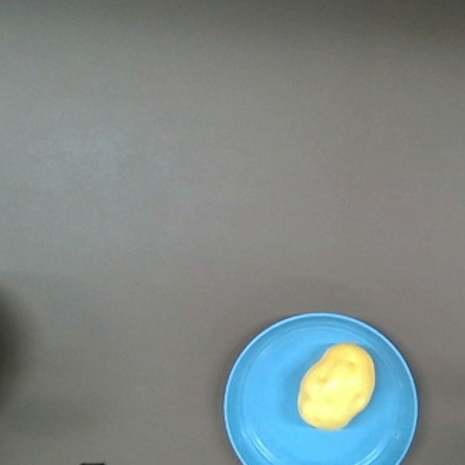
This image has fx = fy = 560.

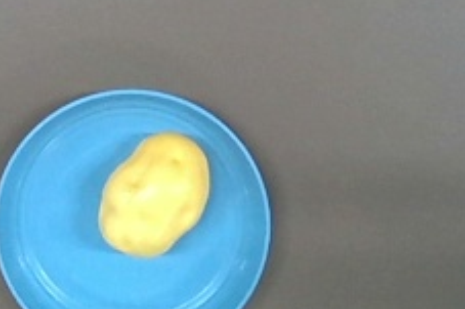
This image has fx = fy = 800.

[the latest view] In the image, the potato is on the left.
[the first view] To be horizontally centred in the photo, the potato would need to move left.
